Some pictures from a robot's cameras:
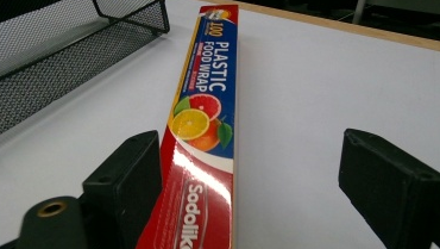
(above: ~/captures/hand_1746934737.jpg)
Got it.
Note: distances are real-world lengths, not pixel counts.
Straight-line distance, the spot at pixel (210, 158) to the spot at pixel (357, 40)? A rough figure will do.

32 cm

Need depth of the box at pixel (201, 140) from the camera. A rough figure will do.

18 cm

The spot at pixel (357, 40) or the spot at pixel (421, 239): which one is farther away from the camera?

The spot at pixel (357, 40)

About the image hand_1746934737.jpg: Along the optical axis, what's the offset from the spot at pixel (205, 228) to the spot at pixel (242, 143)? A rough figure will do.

11 cm

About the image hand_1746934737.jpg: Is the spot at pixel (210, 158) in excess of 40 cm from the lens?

No

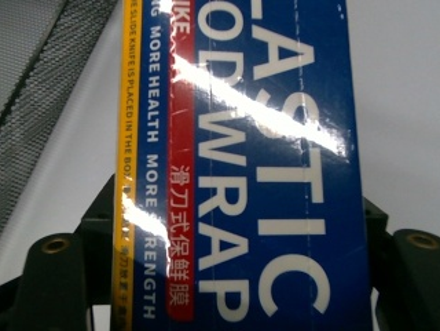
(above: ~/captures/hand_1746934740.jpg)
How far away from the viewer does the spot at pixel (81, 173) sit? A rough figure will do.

22 cm

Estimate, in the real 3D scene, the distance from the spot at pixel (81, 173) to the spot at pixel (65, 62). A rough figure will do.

8 cm

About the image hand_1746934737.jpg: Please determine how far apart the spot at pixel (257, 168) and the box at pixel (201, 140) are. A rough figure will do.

7 cm

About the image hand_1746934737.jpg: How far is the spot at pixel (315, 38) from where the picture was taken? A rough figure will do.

38 cm

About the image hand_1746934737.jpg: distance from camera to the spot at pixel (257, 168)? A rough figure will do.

23 cm

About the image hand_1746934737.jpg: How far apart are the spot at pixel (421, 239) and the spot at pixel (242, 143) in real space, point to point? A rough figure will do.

19 cm

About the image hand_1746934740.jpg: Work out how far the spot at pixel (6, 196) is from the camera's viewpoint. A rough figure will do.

19 cm

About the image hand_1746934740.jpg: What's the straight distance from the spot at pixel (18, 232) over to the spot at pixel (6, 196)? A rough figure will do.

3 cm

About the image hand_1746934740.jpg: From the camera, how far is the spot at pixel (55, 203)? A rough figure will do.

21 cm

